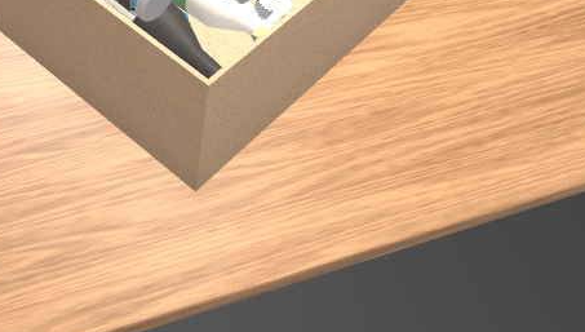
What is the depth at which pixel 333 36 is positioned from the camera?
1.14m

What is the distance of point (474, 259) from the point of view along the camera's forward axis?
187.2 centimetres

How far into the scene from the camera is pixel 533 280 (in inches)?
73.48

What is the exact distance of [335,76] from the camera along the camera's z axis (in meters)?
1.21
